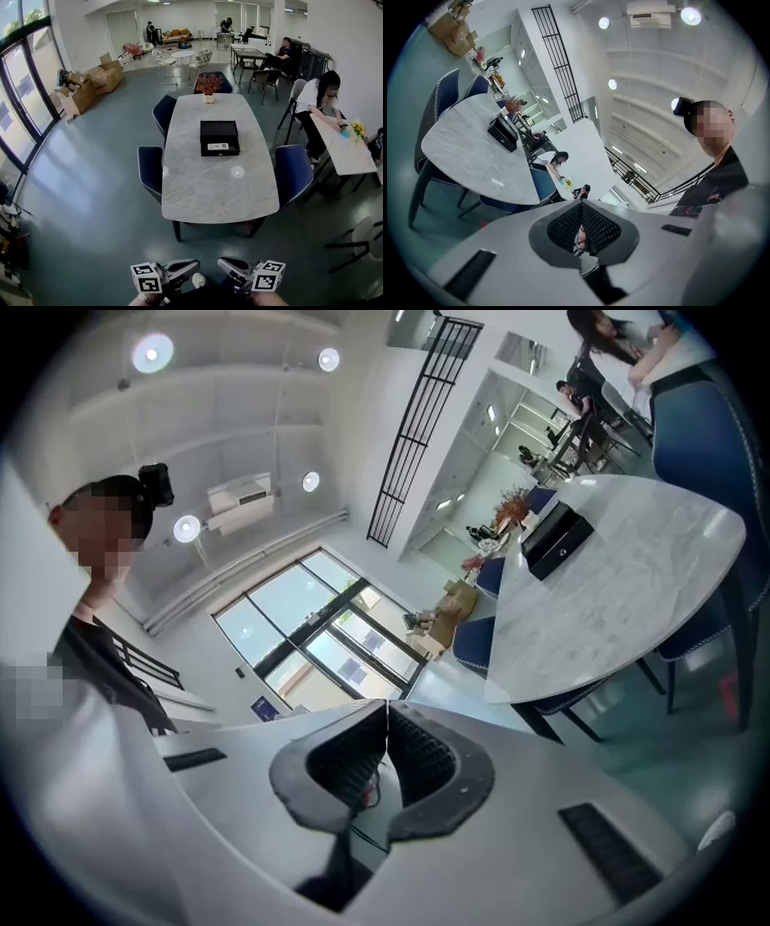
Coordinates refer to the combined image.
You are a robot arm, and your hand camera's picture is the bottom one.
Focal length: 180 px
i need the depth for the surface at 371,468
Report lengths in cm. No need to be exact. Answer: 377
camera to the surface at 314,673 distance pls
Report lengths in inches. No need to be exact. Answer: 131
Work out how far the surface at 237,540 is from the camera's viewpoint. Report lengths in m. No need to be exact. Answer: 3.47
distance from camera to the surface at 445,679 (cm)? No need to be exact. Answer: 325
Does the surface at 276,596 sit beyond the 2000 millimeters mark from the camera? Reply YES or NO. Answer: YES
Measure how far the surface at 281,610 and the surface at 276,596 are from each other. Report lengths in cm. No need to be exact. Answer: 43
